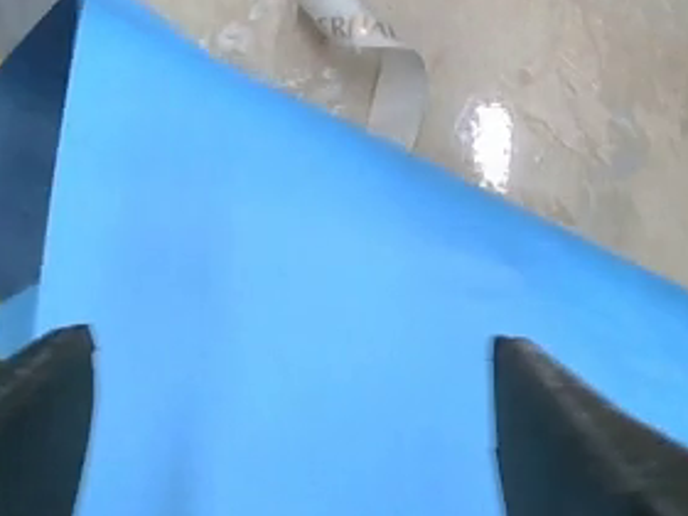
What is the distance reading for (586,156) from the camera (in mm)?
469

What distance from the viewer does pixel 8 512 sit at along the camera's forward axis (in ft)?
0.382

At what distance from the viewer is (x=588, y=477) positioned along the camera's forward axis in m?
0.103

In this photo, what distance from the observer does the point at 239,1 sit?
463mm

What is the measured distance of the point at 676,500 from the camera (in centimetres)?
8.6

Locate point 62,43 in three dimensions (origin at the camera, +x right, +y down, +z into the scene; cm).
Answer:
(-13.1, -10.0, 43.9)

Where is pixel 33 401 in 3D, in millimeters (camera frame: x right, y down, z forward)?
(-40, 18, 124)

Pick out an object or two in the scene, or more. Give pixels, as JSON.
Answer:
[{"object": "paper", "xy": [303, 409]}]

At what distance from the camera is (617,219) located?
1.519ft

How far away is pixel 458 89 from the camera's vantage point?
1.534ft

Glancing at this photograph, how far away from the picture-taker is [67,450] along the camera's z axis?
0.144 meters
